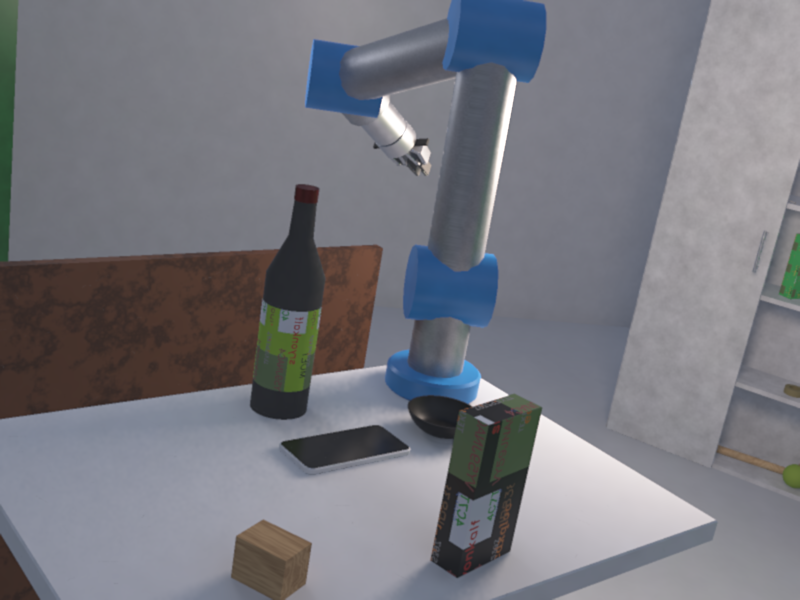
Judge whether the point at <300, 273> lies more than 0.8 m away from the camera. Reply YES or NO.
YES
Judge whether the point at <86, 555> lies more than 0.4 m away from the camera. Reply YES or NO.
YES
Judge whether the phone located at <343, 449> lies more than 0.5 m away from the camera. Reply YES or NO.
YES
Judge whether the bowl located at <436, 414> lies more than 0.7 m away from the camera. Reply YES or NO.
YES
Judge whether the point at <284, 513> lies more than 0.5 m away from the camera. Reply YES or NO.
YES
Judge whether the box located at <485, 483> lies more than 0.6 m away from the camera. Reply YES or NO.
YES
